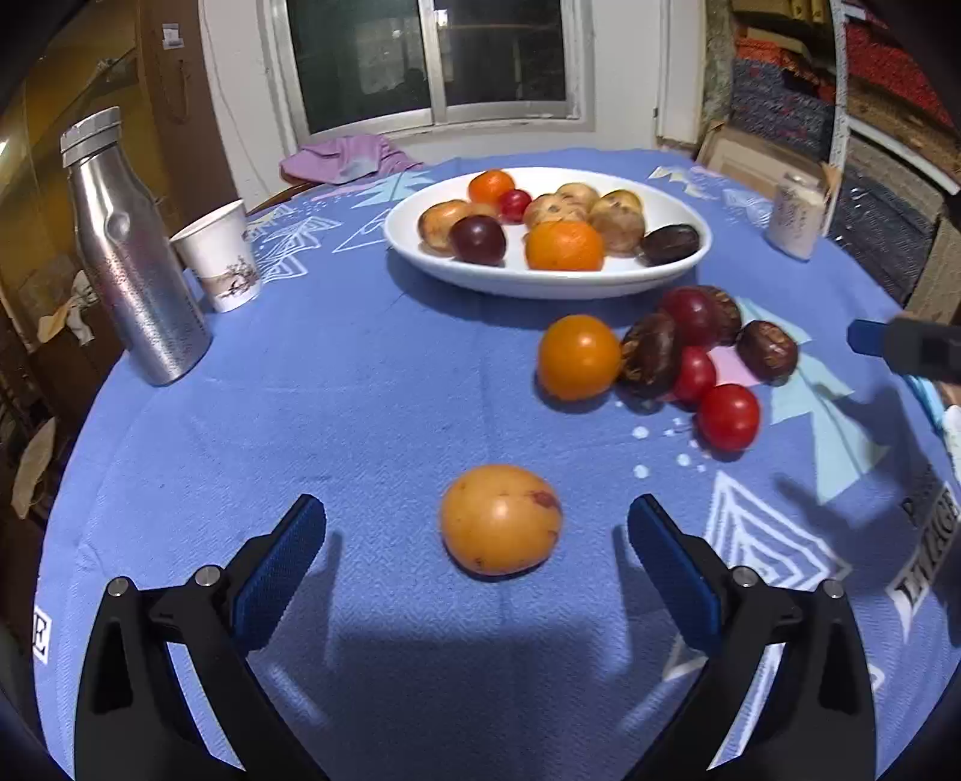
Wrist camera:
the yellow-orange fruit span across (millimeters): 39
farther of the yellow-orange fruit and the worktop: worktop
